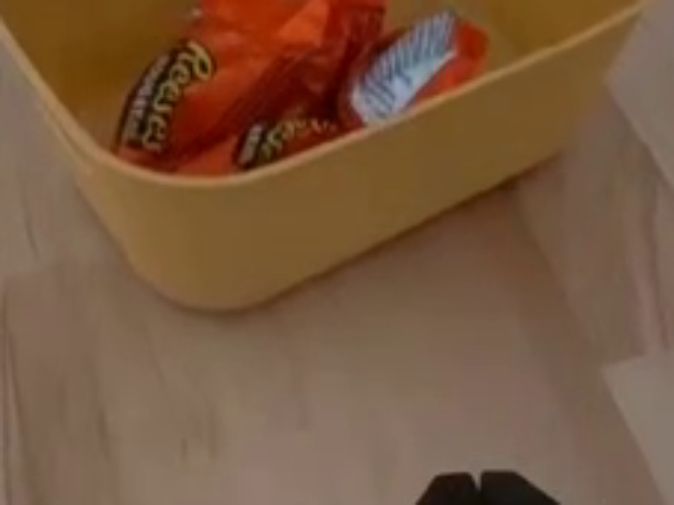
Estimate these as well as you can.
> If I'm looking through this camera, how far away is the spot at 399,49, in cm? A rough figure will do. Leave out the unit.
26
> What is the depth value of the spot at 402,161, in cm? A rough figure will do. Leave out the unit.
22
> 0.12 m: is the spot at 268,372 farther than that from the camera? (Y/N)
Y
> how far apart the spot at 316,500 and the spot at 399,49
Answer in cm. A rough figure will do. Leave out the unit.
12
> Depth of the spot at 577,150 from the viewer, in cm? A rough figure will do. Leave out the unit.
28
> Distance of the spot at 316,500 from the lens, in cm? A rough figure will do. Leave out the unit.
21
